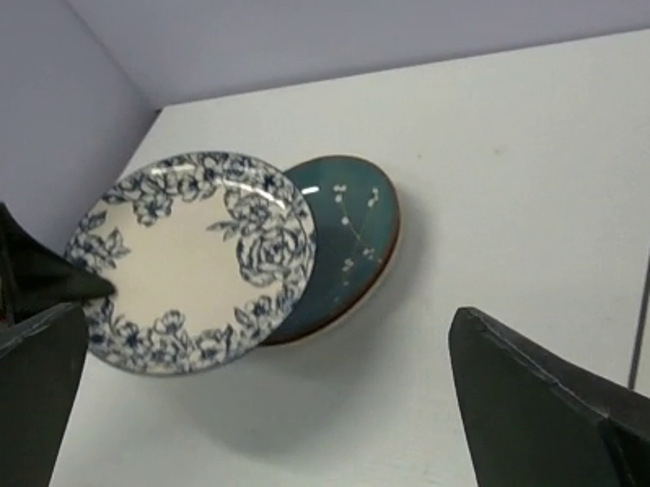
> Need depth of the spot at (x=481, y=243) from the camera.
0.550 meters.
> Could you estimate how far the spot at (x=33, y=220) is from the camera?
The depth is 0.880 meters.
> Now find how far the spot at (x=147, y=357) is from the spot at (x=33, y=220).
Around 0.507 meters, point to point.
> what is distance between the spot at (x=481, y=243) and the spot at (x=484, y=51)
approx 0.270 meters
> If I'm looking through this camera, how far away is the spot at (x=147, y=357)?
0.473 meters.
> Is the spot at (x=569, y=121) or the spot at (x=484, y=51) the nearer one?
The spot at (x=569, y=121) is closer.
